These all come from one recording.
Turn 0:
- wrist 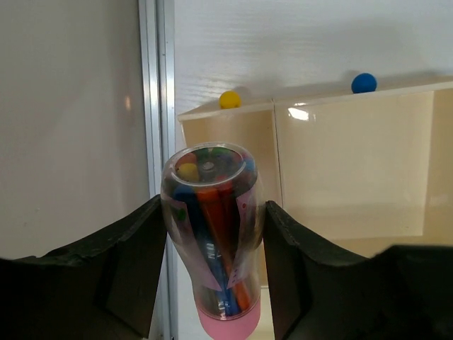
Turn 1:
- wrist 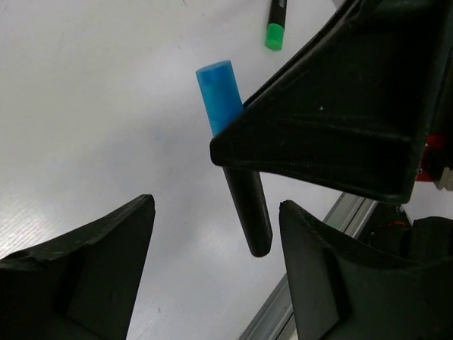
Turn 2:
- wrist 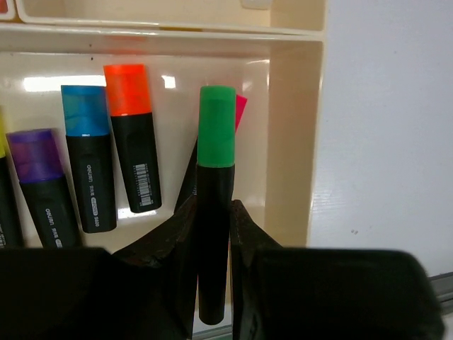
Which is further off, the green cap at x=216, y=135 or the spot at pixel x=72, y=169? the spot at pixel x=72, y=169
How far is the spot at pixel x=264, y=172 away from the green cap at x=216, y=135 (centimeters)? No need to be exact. about 14 cm
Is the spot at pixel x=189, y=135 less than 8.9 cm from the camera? no
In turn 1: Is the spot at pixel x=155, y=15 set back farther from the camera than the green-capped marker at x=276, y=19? no
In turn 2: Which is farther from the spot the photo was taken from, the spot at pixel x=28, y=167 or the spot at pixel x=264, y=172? the spot at pixel x=264, y=172
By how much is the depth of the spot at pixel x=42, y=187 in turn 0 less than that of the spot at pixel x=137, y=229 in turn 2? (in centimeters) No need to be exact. 4 cm
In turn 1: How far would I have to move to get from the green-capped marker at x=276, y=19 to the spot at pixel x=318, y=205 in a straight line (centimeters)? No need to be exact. about 29 cm
